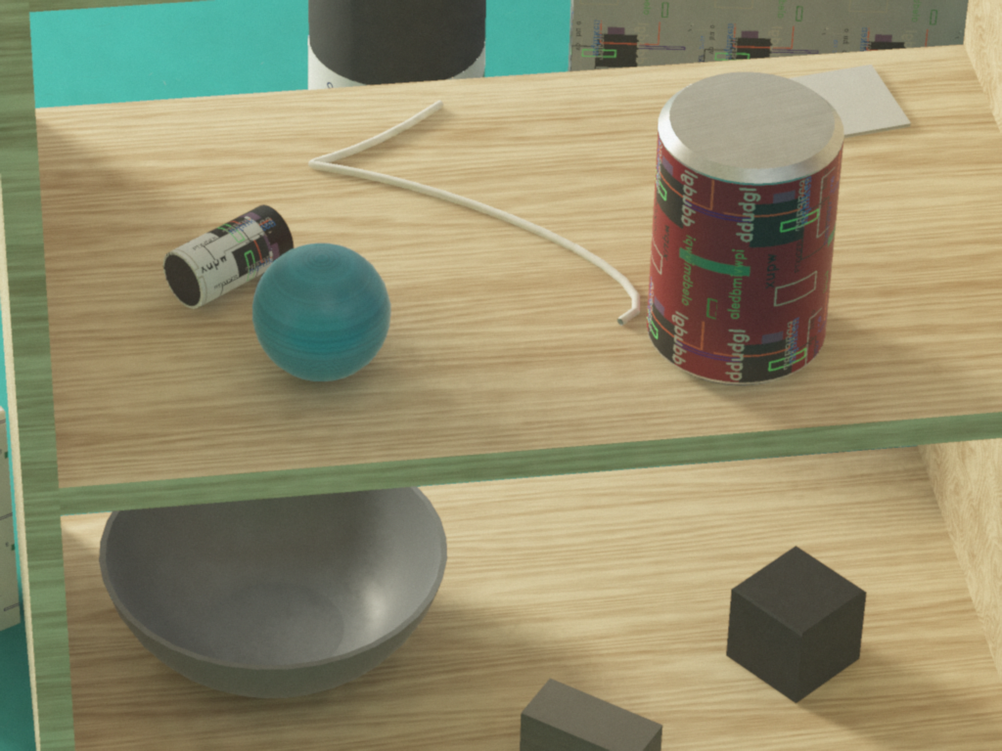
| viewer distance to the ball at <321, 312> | 1.6 m |
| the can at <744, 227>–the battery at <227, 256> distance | 0.2 m |
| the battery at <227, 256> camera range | 1.7 m |
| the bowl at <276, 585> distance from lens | 1.9 m |
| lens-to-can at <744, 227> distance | 1.6 m |
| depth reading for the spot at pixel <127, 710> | 1.8 m |
